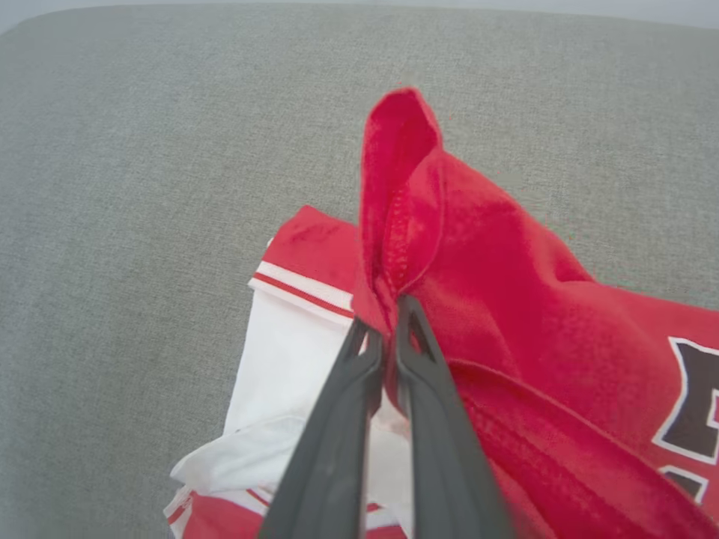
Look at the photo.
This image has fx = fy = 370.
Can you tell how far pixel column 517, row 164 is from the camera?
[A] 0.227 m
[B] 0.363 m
A
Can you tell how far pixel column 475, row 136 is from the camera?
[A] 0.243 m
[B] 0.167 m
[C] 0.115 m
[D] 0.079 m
A
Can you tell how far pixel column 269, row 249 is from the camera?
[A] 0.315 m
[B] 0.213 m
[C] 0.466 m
B
